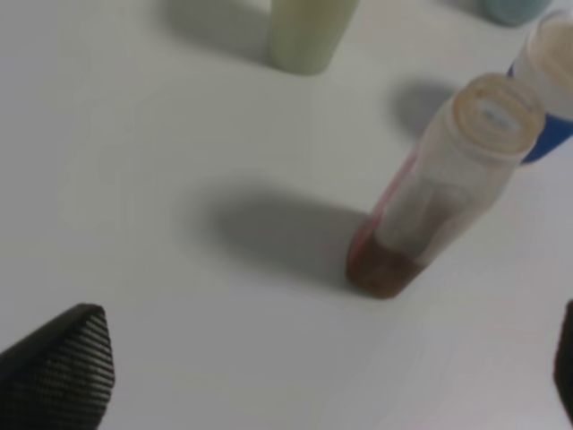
[request] From where this photo was taken, how far away is pixel column 517, row 180?
[reply] 382 mm
